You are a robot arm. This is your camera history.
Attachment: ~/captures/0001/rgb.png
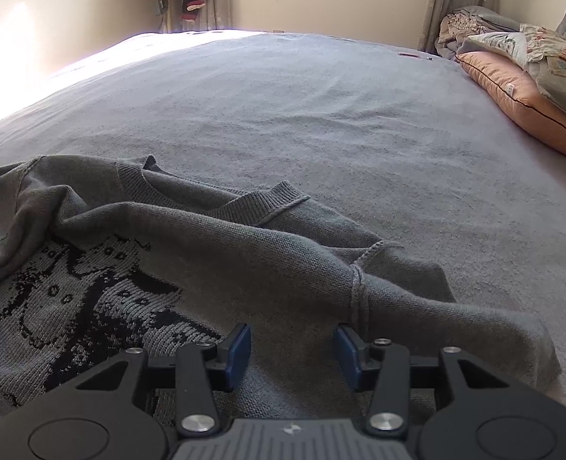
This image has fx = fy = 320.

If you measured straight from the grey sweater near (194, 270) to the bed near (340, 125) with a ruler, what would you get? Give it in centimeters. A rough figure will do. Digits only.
31

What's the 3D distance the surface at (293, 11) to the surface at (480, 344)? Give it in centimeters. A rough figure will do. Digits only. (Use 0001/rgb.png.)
257

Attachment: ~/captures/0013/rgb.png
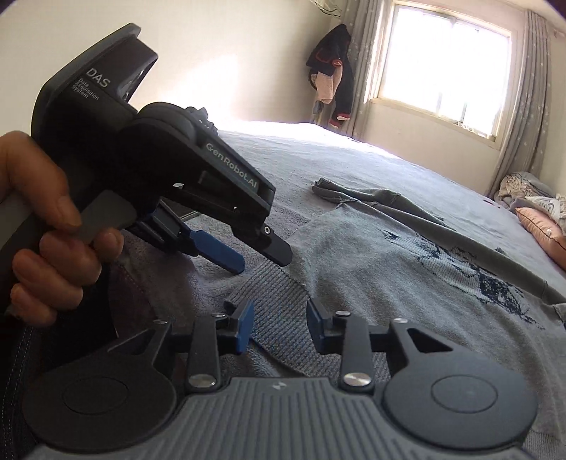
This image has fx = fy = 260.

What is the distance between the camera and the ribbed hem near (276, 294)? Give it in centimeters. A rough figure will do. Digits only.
21

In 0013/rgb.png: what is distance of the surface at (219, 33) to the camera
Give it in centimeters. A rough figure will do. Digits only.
151

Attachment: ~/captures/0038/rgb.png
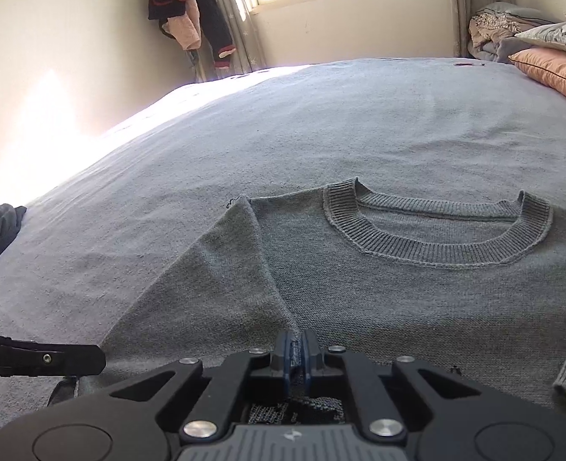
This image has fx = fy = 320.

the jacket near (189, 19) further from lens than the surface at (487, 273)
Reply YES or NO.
YES

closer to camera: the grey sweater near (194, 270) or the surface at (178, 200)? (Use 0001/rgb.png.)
grey sweater near (194, 270)

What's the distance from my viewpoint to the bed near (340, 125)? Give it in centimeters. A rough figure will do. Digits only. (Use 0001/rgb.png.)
42

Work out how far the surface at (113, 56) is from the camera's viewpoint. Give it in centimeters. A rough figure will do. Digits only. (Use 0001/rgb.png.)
110

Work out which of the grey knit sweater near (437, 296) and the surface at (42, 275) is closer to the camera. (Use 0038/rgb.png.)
grey knit sweater near (437, 296)

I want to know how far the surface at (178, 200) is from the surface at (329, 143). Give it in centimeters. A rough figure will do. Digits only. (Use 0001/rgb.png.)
20

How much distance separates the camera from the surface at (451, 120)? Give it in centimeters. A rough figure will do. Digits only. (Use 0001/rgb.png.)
48

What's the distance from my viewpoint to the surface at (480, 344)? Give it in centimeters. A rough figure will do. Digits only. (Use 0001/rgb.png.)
13

